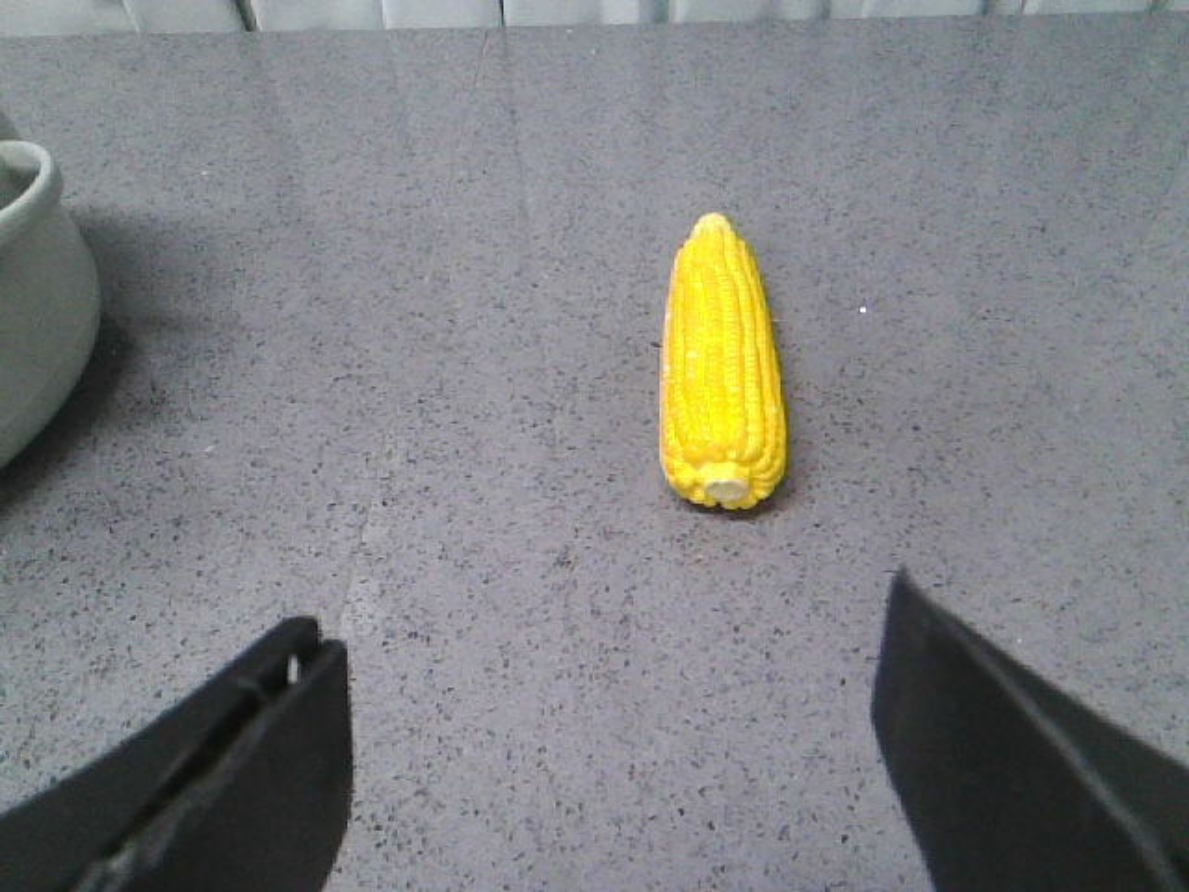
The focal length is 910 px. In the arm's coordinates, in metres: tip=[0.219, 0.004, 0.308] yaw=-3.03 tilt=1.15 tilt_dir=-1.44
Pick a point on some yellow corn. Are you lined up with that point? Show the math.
Yellow corn: pixel (723, 363)
Where the gripper would land if it went straight down: below the picture
Error right in the picture ≈ 0.041 m
Error up in the picture ≈ 0.224 m
Picture right, in the arm's axes = (cos(yaw), sin(yaw)) = (cos(-3.03), sin(-3.03)) = (-0.994, -0.111)
Picture up, in the arm's axes = (-sin(yaw), cos(yaw)) = (0.111, -0.994)
Move = error right * picture right + error up * picture up = 0.041 * (-0.994, -0.111) + 0.224 * (0.111, -0.994) = (-0.016, -0.227) m
Goal = tip + move = (0.219, 0.004) + (-0.016, -0.227) = (0.203, -0.223) m
Distance to move = sqrt((-0.016)^2 + (-0.227)^2) = 0.228 m
Lined up (within 0.02 m)? 0.228 >= 0.02, so no
